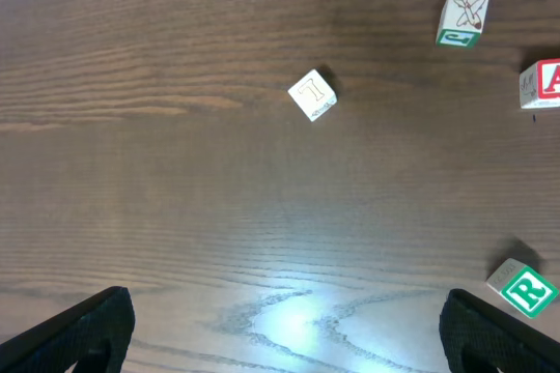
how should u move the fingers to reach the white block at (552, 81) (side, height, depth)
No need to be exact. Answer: Along the gripper's own axes, the white block at (552, 81) is offset from the fingertips by 20 cm right, 3 cm up and 19 cm forward.
